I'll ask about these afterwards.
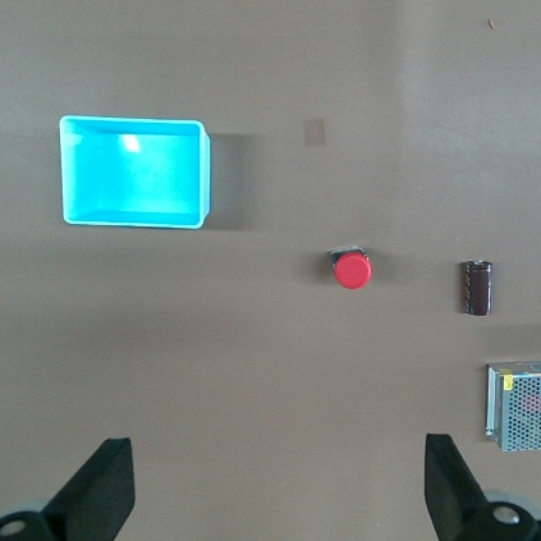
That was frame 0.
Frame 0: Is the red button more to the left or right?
right
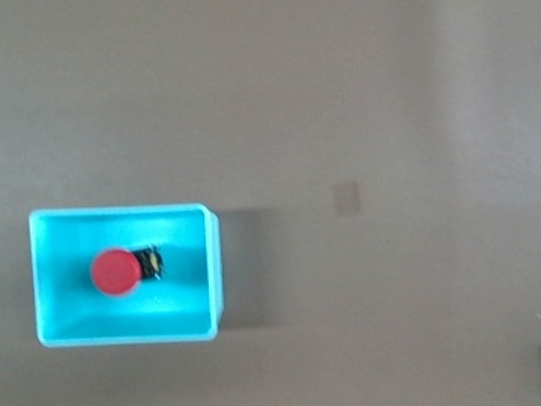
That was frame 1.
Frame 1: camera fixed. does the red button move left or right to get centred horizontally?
right
